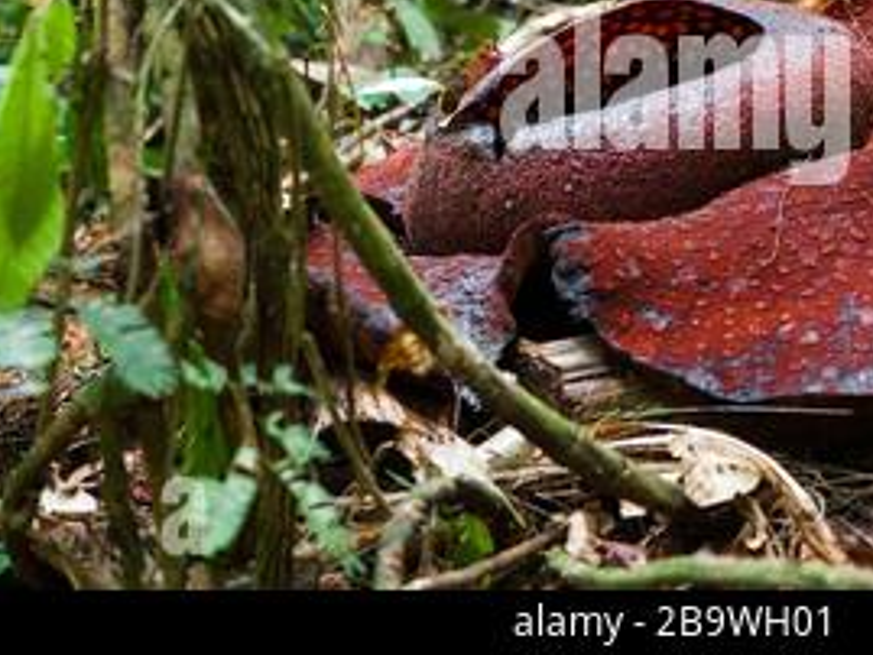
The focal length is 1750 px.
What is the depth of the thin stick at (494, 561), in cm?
195.4
